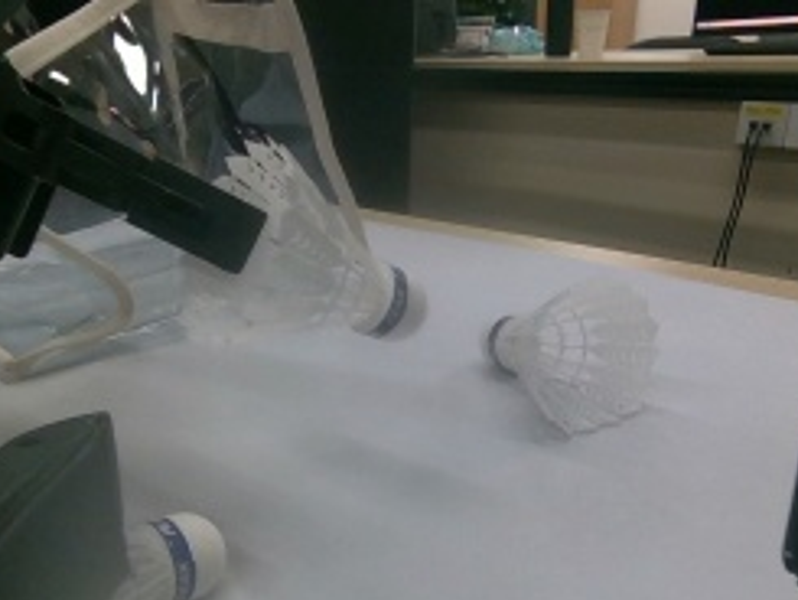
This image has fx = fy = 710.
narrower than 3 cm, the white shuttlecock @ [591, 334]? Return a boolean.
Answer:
False
